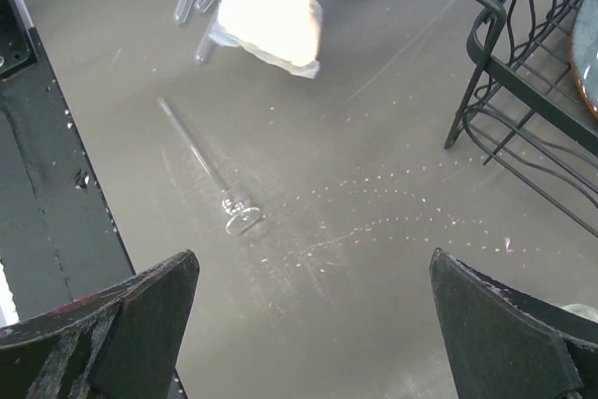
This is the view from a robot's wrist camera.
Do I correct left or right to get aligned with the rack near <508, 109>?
right

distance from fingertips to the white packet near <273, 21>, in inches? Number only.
8.2

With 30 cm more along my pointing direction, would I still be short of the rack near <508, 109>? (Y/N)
N

